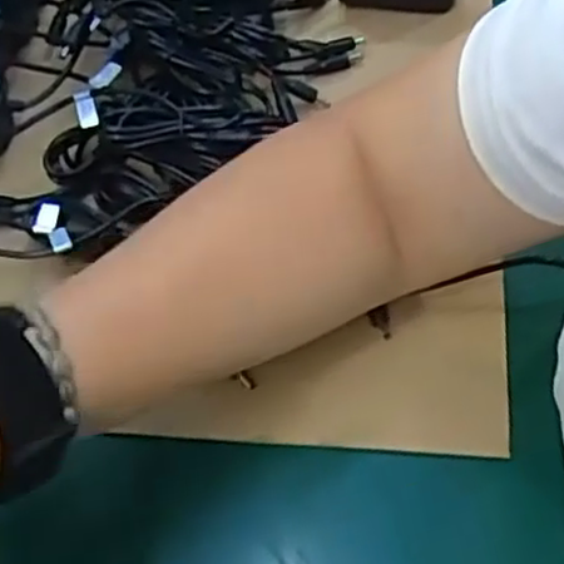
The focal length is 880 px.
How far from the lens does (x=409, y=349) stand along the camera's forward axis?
1.315 feet

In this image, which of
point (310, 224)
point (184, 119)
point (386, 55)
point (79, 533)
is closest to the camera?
point (310, 224)

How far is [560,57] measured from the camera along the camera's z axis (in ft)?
0.879

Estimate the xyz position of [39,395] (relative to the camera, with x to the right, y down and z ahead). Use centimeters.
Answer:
(-7.2, 3.3, 27.2)

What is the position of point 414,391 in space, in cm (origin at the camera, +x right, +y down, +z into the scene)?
(5.9, 4.8, 39.0)

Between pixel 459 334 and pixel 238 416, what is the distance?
0.106m

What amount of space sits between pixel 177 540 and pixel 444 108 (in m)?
0.212

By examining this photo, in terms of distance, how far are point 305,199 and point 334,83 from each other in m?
0.176

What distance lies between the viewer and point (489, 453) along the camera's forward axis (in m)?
0.376

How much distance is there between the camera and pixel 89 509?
384mm

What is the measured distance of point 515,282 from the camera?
0.409 m

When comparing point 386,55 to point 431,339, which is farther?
point 386,55

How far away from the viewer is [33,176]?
0.470 metres

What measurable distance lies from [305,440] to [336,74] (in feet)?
0.729

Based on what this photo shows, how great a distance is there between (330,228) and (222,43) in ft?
0.562

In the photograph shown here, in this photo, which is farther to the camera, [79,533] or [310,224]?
[79,533]

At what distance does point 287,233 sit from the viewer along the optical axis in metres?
0.342

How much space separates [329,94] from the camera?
0.501 metres

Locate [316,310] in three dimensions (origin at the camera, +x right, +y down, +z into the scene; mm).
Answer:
(14, 11, 352)

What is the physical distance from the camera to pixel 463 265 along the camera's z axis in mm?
368

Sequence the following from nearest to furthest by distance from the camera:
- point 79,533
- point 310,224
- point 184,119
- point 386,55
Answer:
point 310,224 → point 79,533 → point 184,119 → point 386,55

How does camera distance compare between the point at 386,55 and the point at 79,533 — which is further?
the point at 386,55

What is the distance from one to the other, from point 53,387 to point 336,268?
12.4cm
